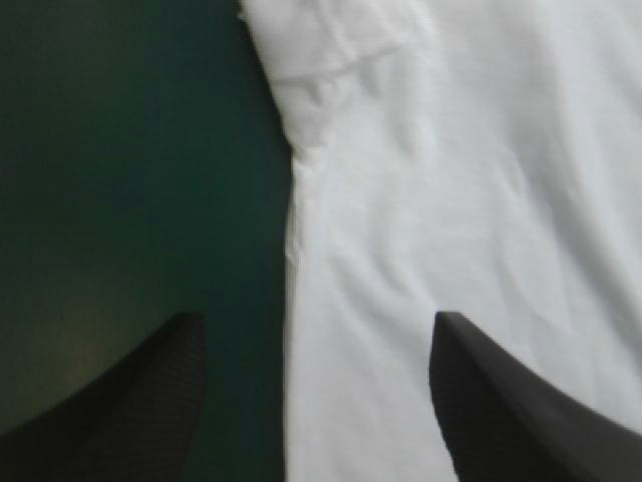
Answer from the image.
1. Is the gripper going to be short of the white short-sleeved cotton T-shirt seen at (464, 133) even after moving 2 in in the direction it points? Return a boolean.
True
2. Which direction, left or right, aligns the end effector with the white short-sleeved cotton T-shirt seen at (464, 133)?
Right
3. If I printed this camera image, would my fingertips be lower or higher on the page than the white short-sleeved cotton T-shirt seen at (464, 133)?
Lower
